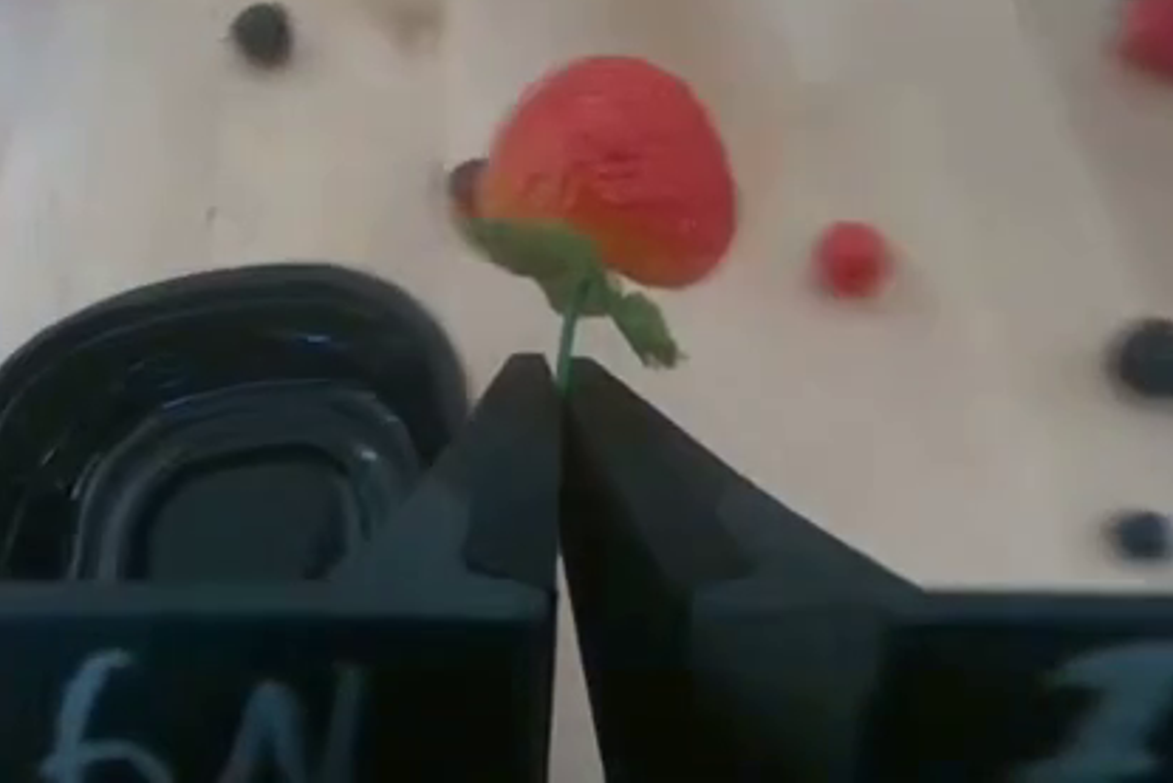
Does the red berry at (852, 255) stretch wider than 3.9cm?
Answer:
nope
